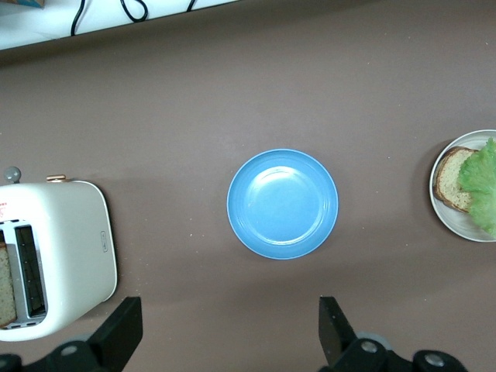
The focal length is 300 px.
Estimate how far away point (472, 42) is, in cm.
54.4
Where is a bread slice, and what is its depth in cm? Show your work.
Location: (448, 191)
Endpoints: (450, 206), (457, 147)
Apparent size = sqrt((457 - 450)^2 + (206 - 147)^2) = 59 px
Real size: about 10.6 cm
Depth = focal length * real size / apparent size = 300 * 10.6 / 59 = 53.9 cm
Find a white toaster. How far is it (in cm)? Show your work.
Location: (56, 234)
Endpoints: (8, 258), (115, 258)
Apparent size = 115 - 8 = 107 px
Real size: about 16.2 cm
Depth = focal length * real size / apparent size = 300 * 16.2 / 107 = 45.4 cm
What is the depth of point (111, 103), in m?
0.571
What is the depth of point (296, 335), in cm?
56.5
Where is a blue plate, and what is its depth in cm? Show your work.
Location: (283, 193)
Endpoints: (227, 204), (337, 204)
Apparent size = 337 - 227 = 110 px
Real size: about 19.8 cm
Depth = focal length * real size / apparent size = 300 * 19.8 / 110 = 54.0 cm
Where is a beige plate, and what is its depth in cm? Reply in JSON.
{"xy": [457, 221], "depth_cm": 54.1}
